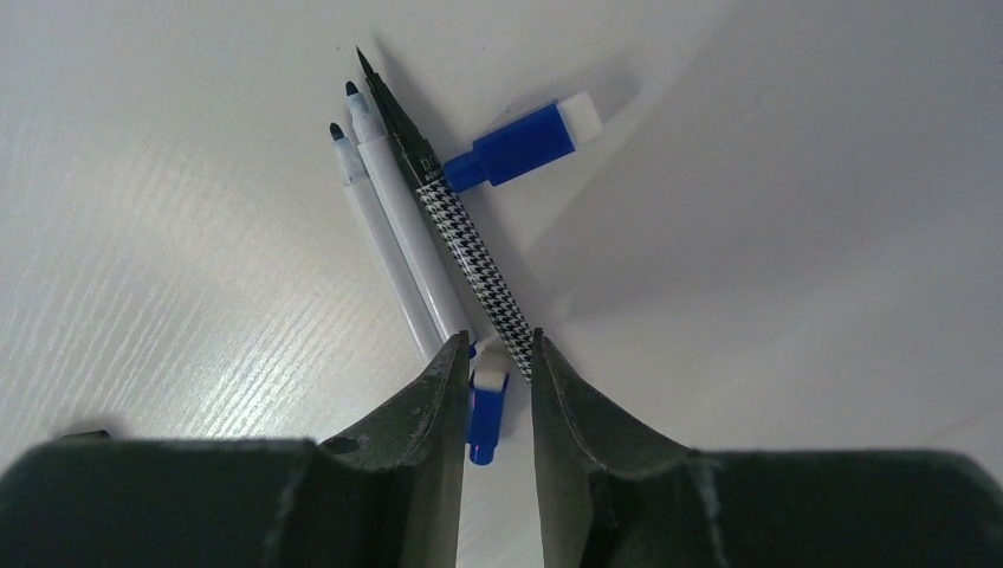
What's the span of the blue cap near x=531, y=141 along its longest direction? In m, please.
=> 0.034 metres.
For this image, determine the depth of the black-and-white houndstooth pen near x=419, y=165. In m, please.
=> 0.138 metres.
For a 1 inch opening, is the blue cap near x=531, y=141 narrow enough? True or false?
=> True.
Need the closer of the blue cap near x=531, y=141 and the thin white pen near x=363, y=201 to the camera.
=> The blue cap.
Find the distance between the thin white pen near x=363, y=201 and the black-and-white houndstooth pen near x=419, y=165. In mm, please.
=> 23 millimetres.
